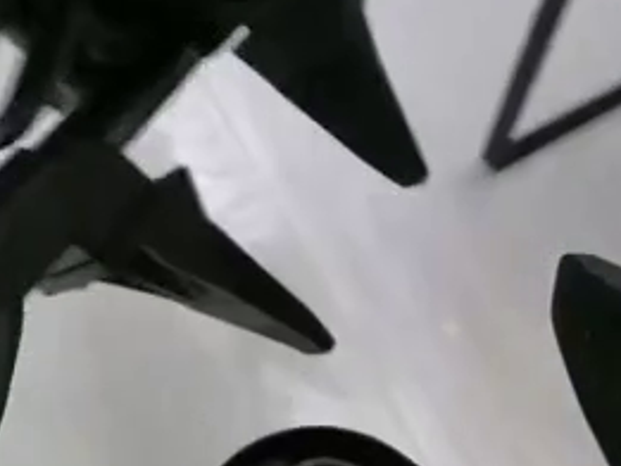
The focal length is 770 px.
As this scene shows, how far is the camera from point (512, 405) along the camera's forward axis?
1.090 feet

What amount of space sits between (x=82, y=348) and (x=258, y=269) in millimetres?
151

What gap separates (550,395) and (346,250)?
0.10 meters

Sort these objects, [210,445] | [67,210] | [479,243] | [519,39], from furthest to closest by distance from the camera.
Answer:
[519,39], [479,243], [210,445], [67,210]

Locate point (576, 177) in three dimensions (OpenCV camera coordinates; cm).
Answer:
(12.8, -2.8, 39.0)

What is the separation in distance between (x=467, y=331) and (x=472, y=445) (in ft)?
0.16

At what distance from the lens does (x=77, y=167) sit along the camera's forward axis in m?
0.16

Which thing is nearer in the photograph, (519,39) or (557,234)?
(557,234)

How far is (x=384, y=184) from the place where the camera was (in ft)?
1.26

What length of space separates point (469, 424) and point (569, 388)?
0.04 meters

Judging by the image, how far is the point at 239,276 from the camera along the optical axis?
21.2 cm

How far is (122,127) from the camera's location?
186mm

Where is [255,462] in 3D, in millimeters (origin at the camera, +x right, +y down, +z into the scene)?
(-12, 48, 166)

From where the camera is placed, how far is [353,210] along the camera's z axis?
0.38m

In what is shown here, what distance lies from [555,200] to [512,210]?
21 millimetres

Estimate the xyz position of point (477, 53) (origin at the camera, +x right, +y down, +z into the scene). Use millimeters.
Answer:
(90, -99, 429)

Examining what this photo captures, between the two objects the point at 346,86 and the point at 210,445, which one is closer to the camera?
the point at 346,86

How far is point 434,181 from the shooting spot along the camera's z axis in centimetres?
38.6

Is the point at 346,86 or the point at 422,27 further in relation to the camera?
the point at 422,27

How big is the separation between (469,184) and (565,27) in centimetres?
12.4

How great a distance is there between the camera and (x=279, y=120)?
40.3cm

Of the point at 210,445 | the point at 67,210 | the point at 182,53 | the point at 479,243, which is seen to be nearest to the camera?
the point at 67,210

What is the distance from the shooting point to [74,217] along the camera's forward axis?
15.4 cm
